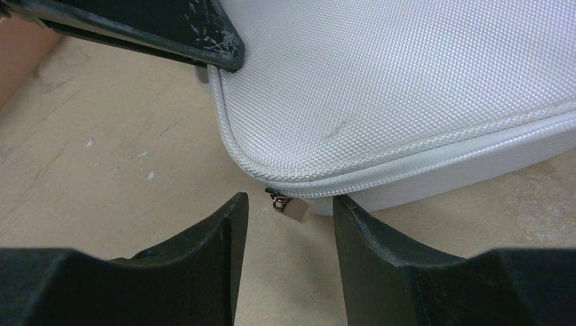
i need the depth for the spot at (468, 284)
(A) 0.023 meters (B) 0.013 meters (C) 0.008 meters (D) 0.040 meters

(D) 0.040 meters

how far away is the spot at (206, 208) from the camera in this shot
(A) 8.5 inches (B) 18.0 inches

(A) 8.5 inches

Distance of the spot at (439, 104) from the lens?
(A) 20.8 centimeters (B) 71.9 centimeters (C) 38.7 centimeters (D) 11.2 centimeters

(D) 11.2 centimeters

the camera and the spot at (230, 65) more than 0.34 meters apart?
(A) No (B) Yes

(A) No

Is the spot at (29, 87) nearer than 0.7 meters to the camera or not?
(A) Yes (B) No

(A) Yes

